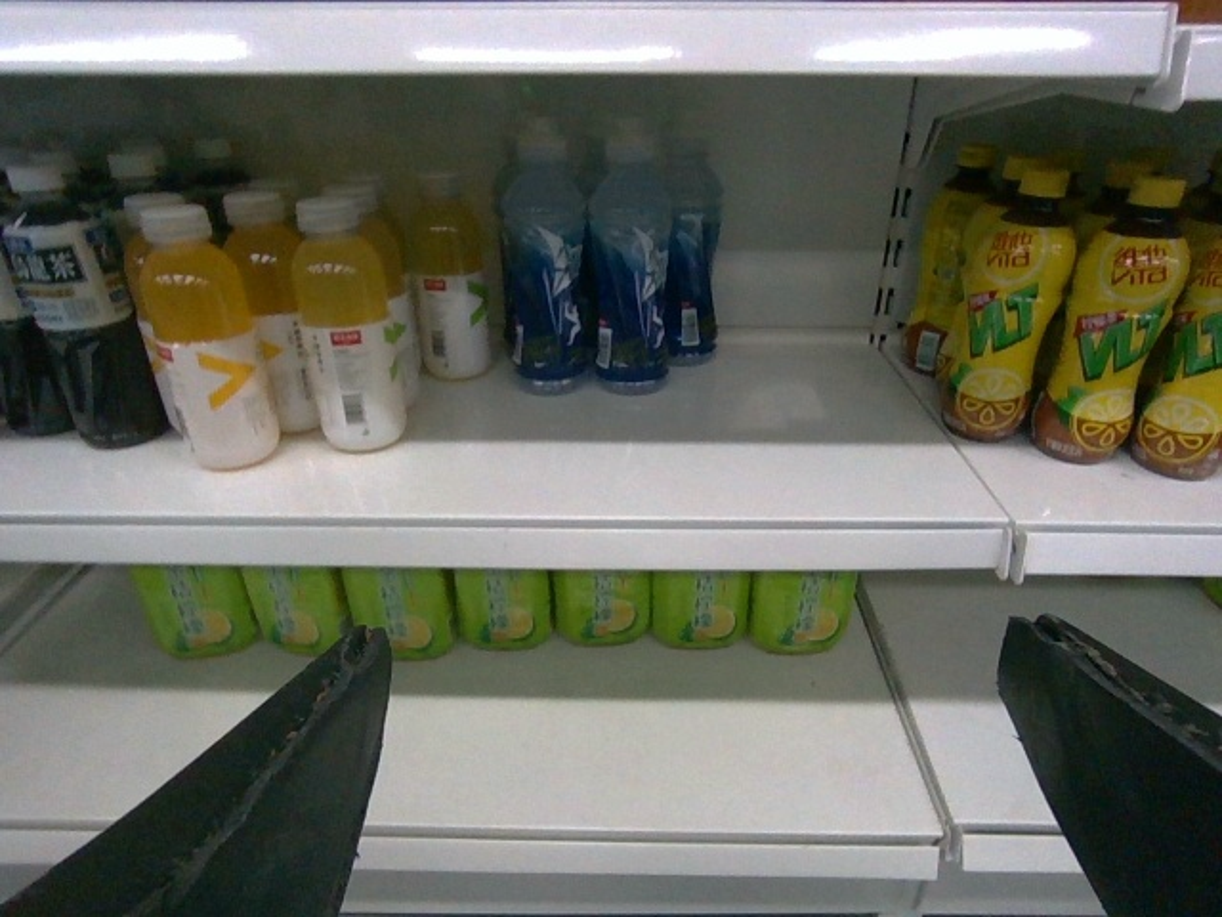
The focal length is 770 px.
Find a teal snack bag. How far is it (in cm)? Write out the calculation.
Location: (409, 602)
Opposite edges: (352, 614), (451, 614)
Apparent size = 451 - 352 = 99 px
True size ≈ 9.3 cm
Distance from the camera = focal length · true size / apparent size = 770 · 9.3 / 99 = 72.3 cm
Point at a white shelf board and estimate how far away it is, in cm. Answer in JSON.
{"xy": [638, 472], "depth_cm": 57.8}
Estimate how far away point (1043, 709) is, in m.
0.091
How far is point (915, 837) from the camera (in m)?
0.606
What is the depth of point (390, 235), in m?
0.579
